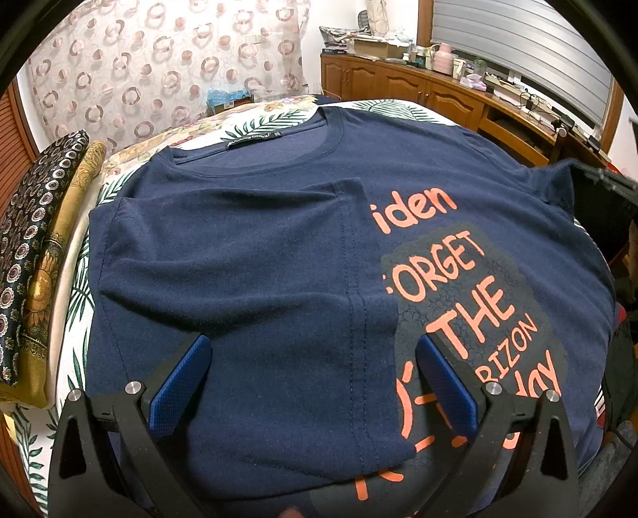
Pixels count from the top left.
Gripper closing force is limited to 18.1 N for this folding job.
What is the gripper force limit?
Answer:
18.1 N
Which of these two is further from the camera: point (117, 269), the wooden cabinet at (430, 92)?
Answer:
the wooden cabinet at (430, 92)
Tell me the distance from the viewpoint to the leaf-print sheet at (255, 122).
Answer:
266 mm
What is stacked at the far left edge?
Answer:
It is a stack of folded patterned fabrics, including a dark one and a mustard-gold one.
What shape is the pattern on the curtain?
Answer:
Rings and small round dots.
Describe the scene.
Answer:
A navy T-shirt with orange lettering lies partly folded on a bed with a leaf-print sheet, with a black and blue gripper reaching over it. Folded fabrics are stacked on the left, and a wooden cabinet covered in assorted items stands behind the bed under a window with closed blinds.
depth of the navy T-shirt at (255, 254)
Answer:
127 mm
